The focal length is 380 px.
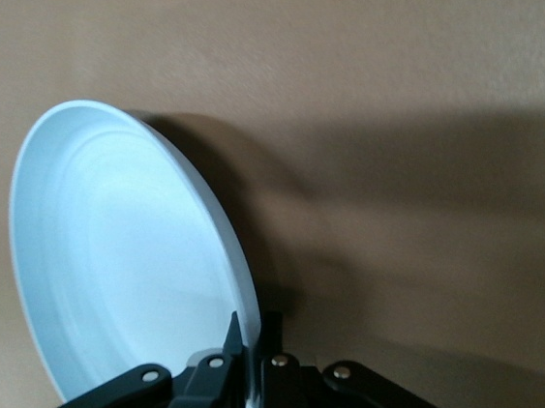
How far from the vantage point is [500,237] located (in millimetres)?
118

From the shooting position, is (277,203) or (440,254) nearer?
(440,254)

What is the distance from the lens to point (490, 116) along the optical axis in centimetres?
11.3

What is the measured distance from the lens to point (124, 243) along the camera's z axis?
0.208m

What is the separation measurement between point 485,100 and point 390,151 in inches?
1.31

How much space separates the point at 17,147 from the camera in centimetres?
27.4

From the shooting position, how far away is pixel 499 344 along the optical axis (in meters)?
0.124

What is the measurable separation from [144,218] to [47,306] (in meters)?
0.110

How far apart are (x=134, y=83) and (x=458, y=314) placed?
0.604 feet

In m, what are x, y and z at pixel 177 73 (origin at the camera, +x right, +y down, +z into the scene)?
(-0.045, -0.062, 0.179)

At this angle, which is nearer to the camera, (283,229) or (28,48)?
(283,229)

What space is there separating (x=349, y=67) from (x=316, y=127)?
25mm

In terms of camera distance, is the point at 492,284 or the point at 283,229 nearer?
the point at 492,284

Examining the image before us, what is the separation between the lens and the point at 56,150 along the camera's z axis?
0.201 metres

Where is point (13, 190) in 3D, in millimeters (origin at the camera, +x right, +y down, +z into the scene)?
(-148, -8, 215)

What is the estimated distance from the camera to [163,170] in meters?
0.178

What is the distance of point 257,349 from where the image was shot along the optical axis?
137 mm

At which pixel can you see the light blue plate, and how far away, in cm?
[115,252], 21.4 cm
